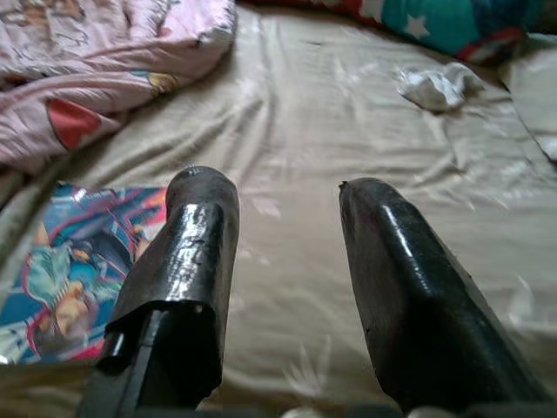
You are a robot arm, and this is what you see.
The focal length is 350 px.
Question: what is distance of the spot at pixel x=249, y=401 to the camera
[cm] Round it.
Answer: Around 31 cm.

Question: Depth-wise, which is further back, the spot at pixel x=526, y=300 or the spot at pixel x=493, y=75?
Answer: It's the spot at pixel x=493, y=75.

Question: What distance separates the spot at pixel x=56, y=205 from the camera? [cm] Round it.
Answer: Around 40 cm.

